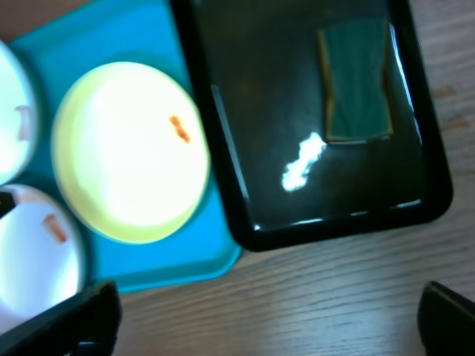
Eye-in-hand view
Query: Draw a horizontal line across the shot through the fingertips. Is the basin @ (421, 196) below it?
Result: no
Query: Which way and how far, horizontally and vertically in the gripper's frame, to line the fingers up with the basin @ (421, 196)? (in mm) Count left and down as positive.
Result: (-132, 59)
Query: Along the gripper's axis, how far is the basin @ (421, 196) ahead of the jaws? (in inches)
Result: 7
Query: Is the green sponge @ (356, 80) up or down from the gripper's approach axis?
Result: up
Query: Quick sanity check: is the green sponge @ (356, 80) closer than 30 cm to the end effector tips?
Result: yes
